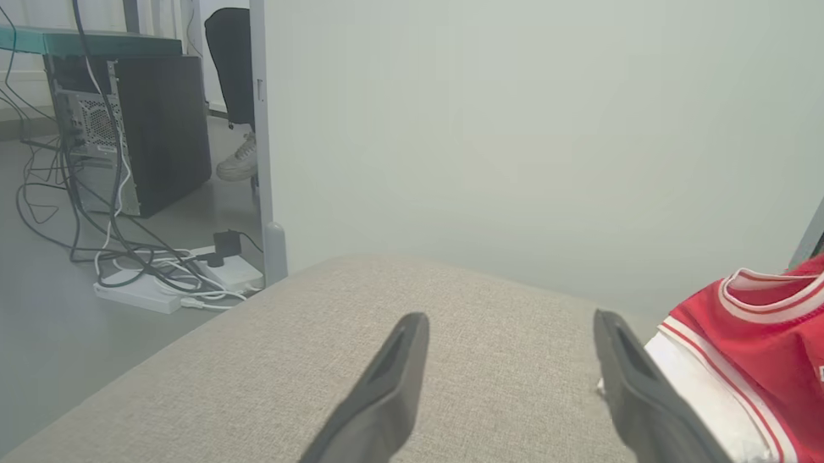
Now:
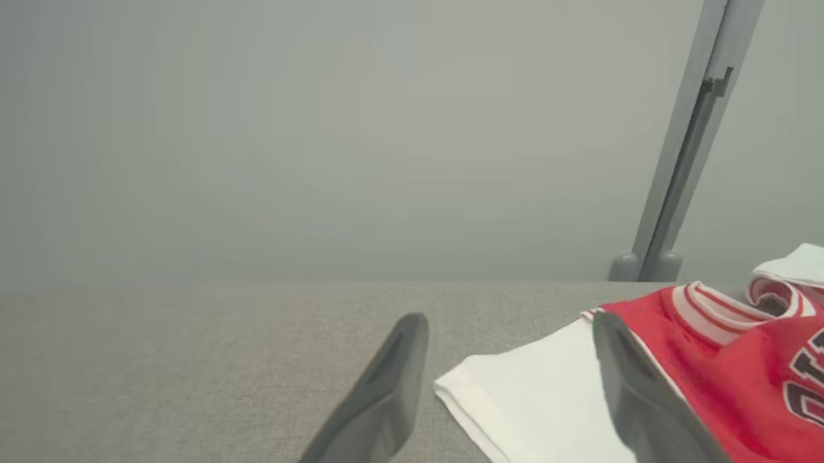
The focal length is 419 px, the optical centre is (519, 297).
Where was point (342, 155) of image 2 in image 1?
[560, 232]
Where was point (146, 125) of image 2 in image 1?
[457, 186]
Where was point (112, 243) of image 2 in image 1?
[397, 245]
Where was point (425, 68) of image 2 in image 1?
[633, 194]
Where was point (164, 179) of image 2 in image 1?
[449, 218]
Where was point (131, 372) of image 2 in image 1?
[493, 303]
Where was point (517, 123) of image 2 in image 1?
[680, 241]
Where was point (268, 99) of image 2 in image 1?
[532, 190]
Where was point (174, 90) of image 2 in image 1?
[483, 171]
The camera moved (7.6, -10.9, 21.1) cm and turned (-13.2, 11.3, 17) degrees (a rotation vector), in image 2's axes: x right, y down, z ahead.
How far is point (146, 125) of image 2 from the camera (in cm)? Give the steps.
Same point in image 1: (457, 186)
Lens distortion: too large to triangulate
Depth by eye ≈ 42.4 cm
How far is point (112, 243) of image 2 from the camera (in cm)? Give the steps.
Same point in image 1: (397, 245)
Lens distortion: too large to triangulate
Depth by eye ≈ 49.3 cm
